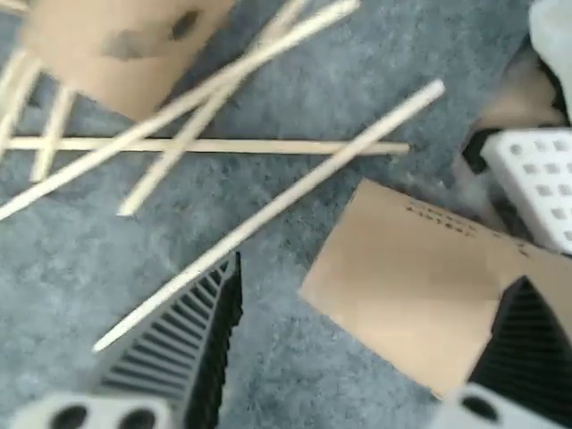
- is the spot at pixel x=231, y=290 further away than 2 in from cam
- Yes.
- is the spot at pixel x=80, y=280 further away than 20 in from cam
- No.
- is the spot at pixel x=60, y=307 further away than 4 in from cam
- Yes.
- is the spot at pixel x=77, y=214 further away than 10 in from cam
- No.
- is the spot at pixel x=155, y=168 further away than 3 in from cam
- Yes.
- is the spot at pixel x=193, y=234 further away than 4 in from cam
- Yes.
